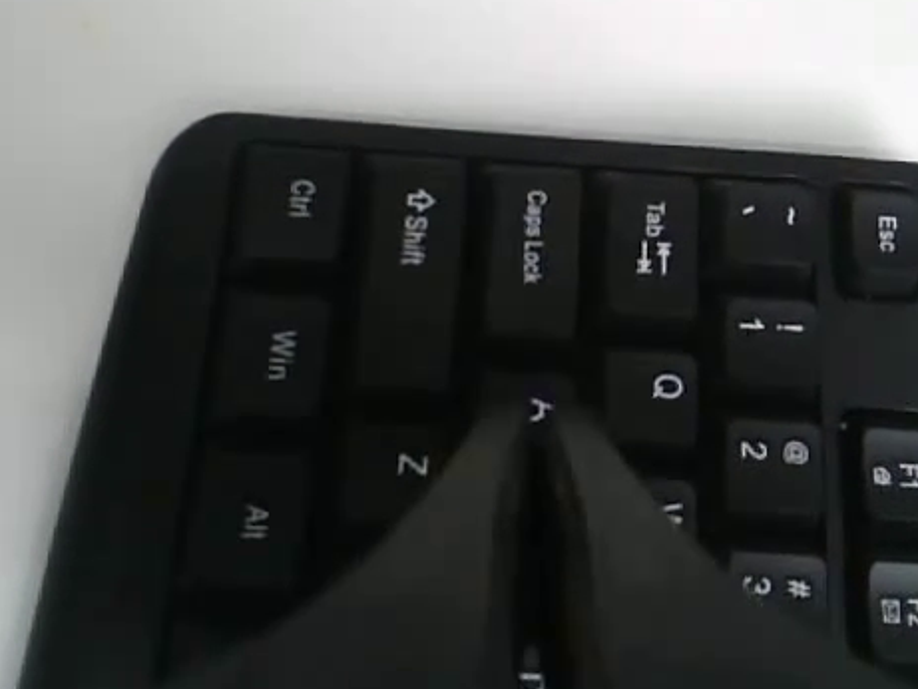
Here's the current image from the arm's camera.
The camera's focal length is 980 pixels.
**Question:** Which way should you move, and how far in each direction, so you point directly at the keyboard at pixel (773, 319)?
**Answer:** 3.8 cm right, then 1.0 cm up

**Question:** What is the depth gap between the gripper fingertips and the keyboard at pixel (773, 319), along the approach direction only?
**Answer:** 3.9 cm

